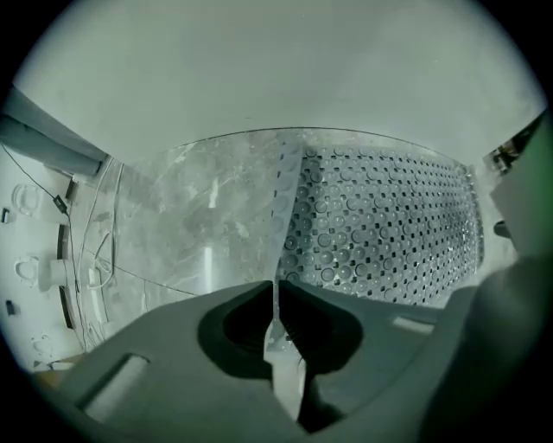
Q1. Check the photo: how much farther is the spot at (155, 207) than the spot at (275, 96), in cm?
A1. 5.1cm

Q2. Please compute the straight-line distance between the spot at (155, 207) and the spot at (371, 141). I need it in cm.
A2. 51.6cm

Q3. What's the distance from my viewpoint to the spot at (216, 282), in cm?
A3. 19.5cm

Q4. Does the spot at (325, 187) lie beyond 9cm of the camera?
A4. yes

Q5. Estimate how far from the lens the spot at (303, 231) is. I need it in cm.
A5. 20.0cm

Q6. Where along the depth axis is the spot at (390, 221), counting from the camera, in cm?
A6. 18.9cm

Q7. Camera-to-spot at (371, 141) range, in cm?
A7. 23.0cm

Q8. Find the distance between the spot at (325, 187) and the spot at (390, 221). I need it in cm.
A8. 13.7cm

